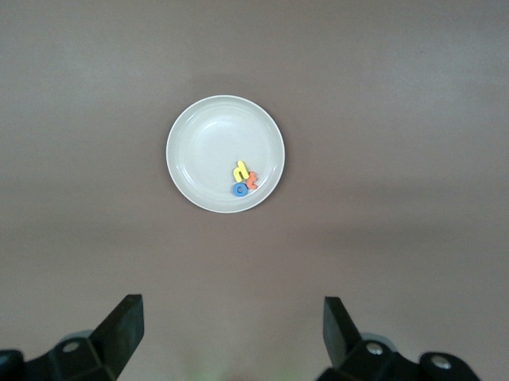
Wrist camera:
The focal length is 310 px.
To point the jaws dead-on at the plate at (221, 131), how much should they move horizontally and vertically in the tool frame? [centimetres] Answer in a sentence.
Shift 4.5 cm left and 12.0 cm up.
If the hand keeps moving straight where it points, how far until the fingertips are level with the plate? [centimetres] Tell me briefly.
Roughly 37.7 cm ahead of the tips.
